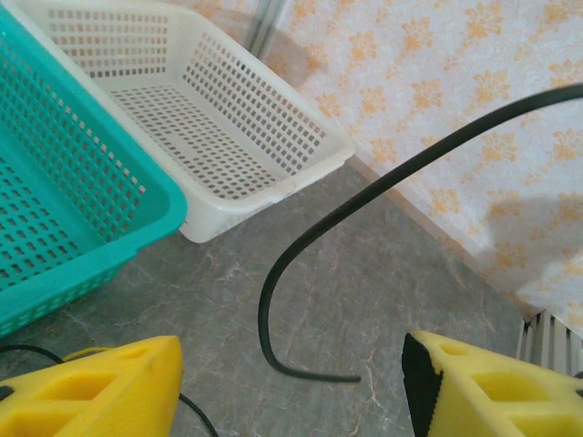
From the end effector fingertips to the teal basket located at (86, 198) it is 30 cm.
